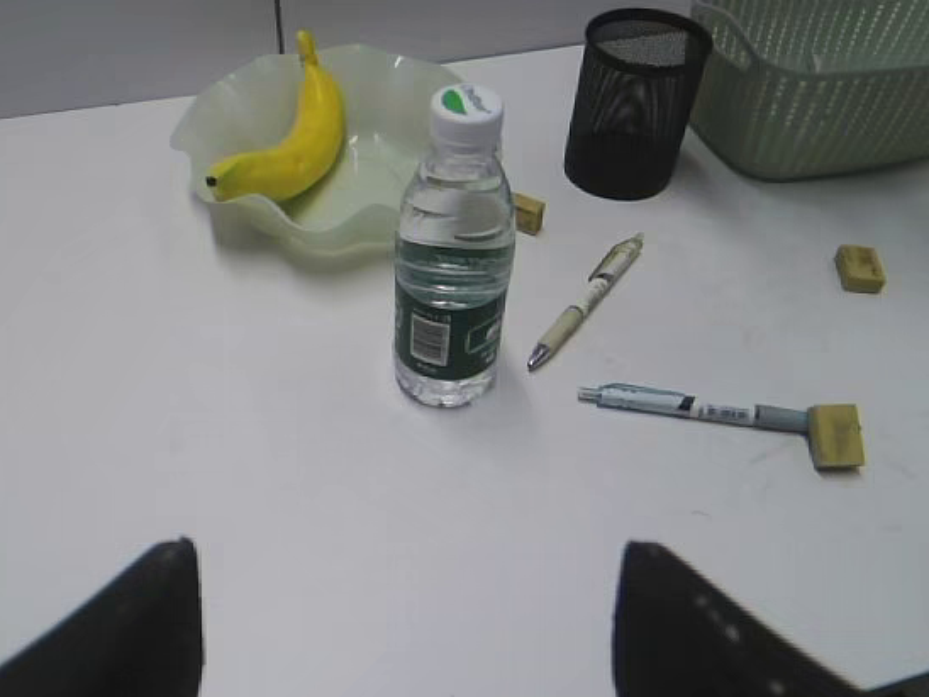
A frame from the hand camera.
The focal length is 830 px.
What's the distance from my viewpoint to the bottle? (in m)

0.377 metres.

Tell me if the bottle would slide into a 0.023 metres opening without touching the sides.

No.

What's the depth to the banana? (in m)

0.545 metres.

